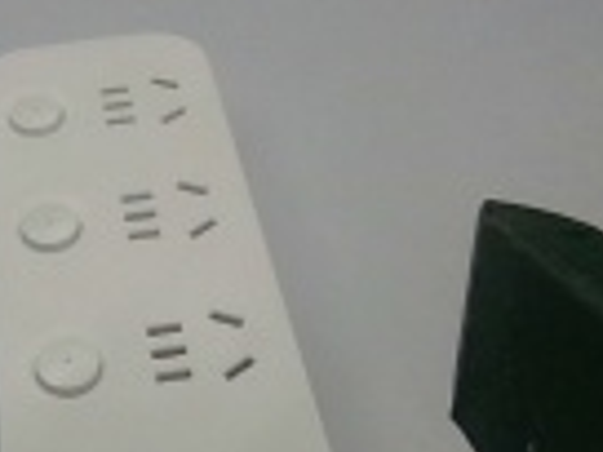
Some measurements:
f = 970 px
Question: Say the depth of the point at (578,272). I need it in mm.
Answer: 96

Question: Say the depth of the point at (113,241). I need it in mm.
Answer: 230

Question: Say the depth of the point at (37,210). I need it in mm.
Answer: 234

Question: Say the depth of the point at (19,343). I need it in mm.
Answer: 208

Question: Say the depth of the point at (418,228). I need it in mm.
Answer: 284

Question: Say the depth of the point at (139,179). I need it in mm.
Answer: 246

